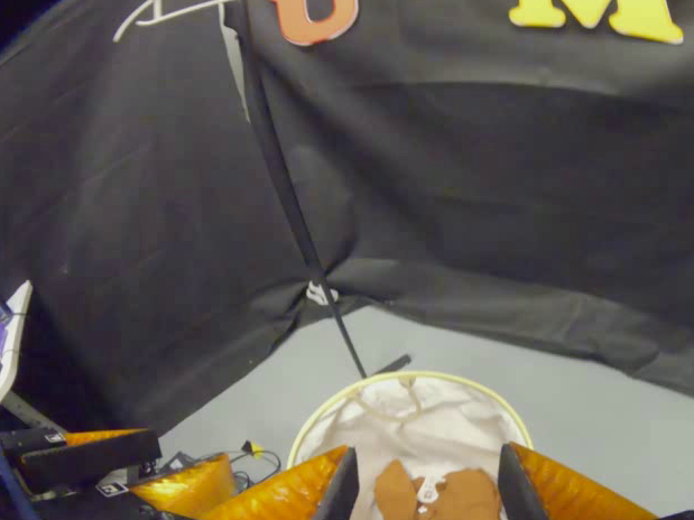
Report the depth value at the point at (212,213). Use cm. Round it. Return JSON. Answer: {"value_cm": 113}
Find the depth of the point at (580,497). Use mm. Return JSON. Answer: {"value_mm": 72}
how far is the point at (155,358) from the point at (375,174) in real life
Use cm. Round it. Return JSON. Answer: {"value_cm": 107}
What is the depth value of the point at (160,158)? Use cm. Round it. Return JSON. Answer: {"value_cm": 100}
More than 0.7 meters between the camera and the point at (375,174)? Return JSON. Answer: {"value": true}
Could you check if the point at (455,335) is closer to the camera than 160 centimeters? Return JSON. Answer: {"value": true}
